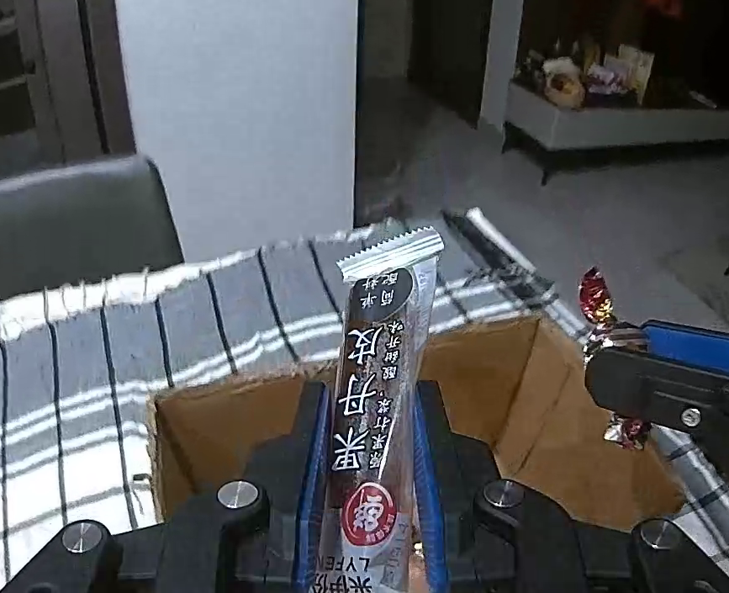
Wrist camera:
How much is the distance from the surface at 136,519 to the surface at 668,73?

3.05m

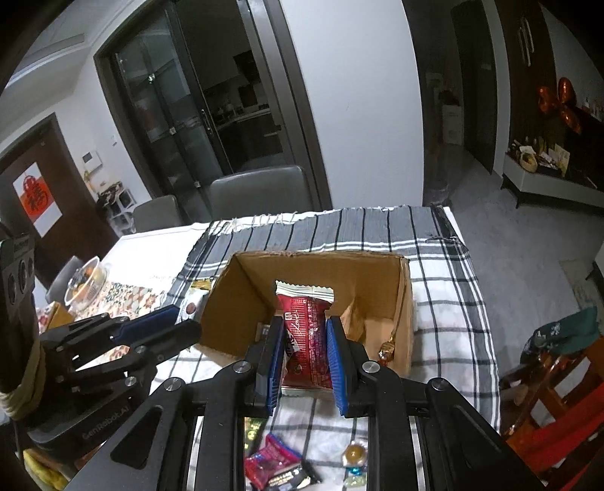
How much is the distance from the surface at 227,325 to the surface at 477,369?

0.38m

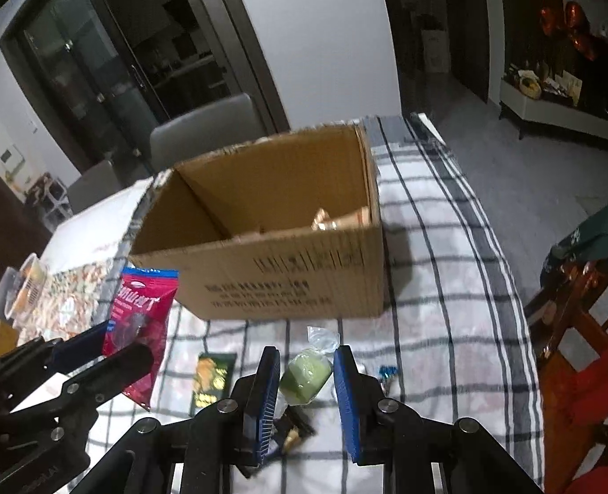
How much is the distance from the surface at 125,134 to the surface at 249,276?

1.87m

